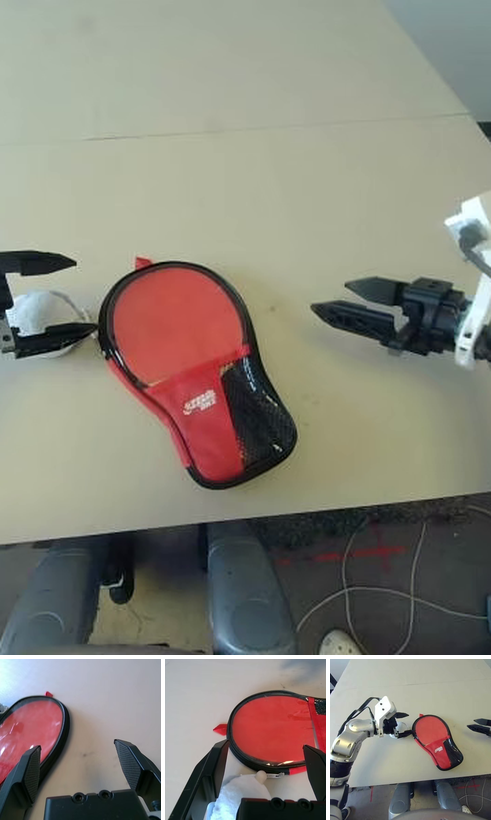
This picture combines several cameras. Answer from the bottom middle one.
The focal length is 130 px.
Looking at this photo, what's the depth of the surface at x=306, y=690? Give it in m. Around 0.297 m.
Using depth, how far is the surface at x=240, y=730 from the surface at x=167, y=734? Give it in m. roughly 0.148 m
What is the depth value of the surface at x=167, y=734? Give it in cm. Close to 27.2 cm.
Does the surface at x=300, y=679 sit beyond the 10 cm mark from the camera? Yes
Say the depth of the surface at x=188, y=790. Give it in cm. 7.0 cm from the camera.
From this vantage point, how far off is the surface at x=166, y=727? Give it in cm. The surface at x=166, y=727 sits about 28.3 cm away.
